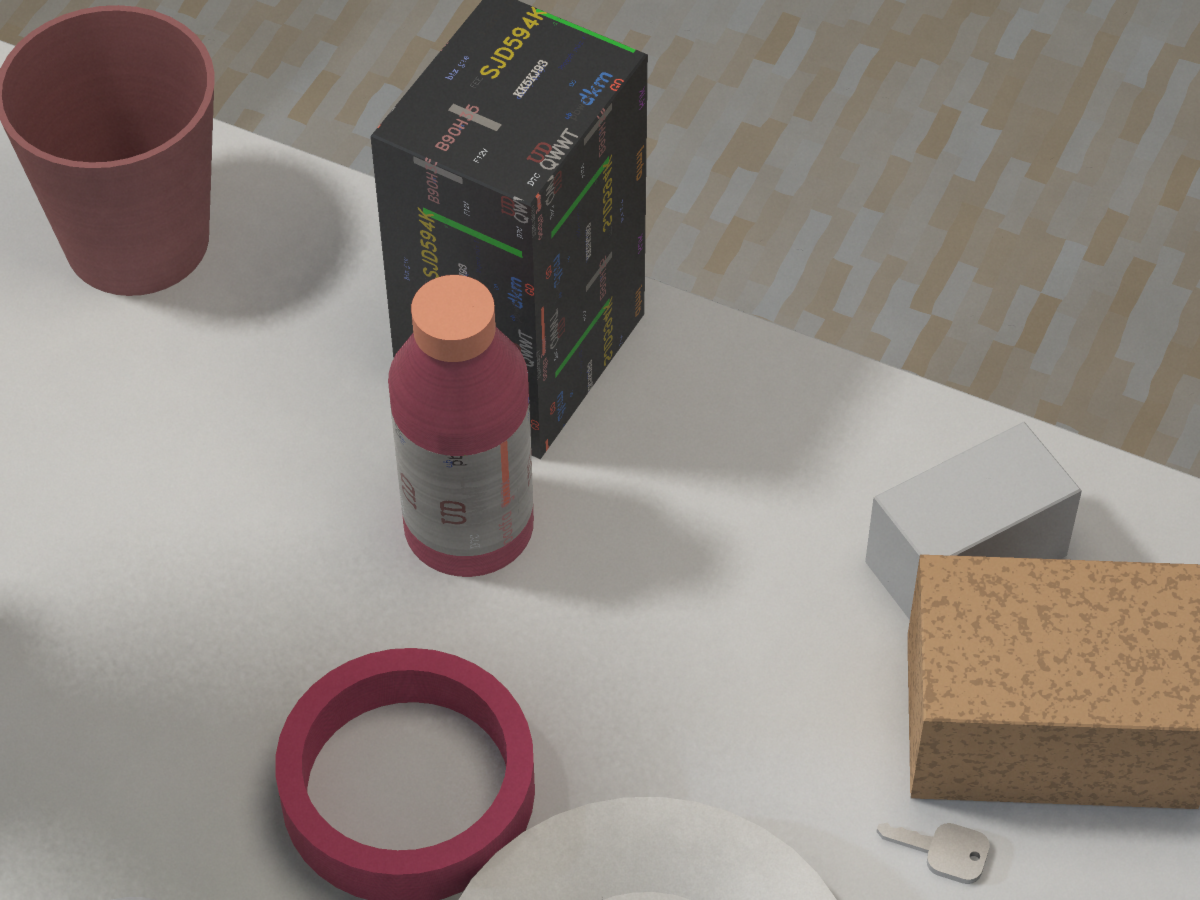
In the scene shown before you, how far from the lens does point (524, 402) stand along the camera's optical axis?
3.544 feet

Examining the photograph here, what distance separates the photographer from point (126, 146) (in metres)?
1.243

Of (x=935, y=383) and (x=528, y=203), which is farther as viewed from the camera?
(x=935, y=383)

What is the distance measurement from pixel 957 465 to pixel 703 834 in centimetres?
17.7

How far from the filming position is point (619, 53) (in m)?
1.090

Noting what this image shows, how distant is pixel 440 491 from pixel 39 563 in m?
0.172

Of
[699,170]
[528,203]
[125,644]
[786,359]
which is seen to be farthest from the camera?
[699,170]

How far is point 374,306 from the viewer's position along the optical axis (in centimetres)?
122.4

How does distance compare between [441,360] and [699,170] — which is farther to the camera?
[699,170]

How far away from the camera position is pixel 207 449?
1.181m

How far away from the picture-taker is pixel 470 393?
3.473 feet

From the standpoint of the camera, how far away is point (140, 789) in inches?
42.92

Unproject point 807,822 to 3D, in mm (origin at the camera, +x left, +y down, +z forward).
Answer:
(-77, 139, 1081)

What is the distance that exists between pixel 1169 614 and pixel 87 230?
461mm

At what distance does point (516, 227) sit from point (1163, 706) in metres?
0.292

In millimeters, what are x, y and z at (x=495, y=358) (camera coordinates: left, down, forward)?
(38, -34, 1060)

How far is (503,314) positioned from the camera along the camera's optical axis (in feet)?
3.642
